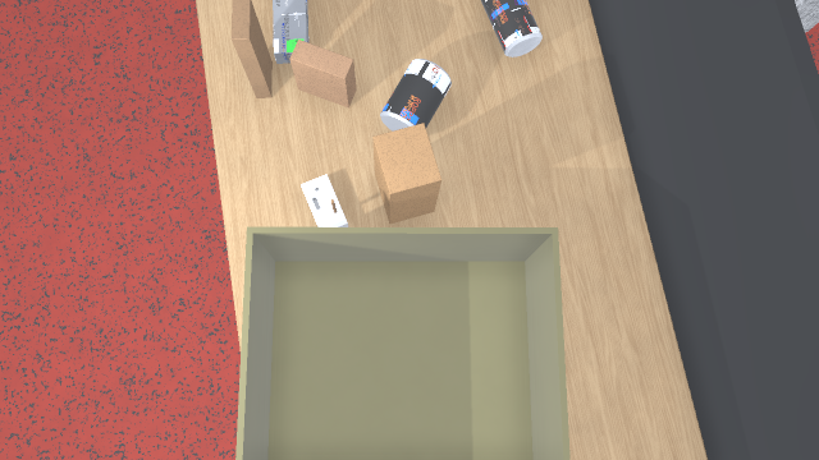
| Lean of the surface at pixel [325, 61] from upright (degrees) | 90° |
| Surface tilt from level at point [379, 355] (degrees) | 0° |
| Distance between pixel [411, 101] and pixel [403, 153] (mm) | 156 mm |
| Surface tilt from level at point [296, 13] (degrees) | 0° |
